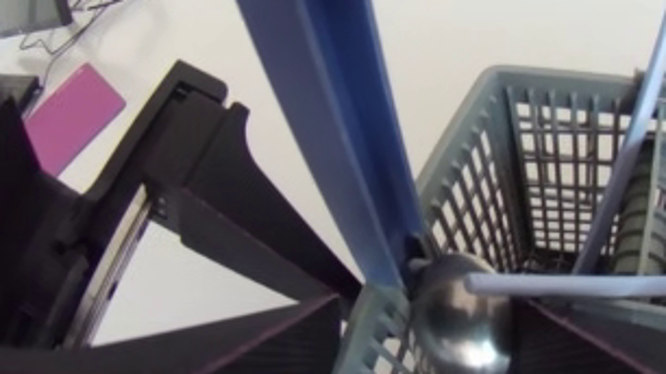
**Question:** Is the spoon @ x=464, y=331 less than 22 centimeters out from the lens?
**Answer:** yes

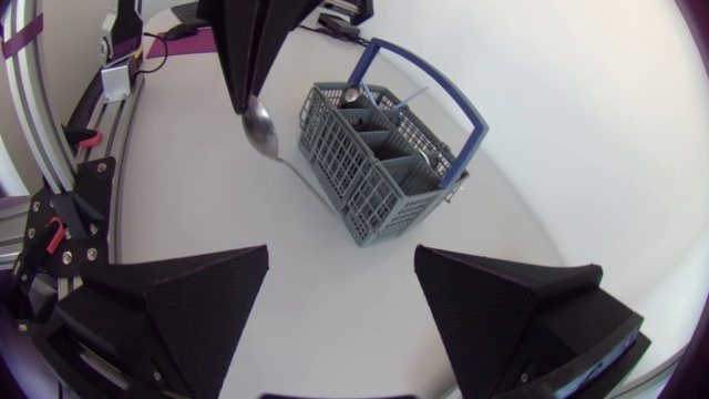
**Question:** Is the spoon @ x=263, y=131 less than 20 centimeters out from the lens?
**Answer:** yes

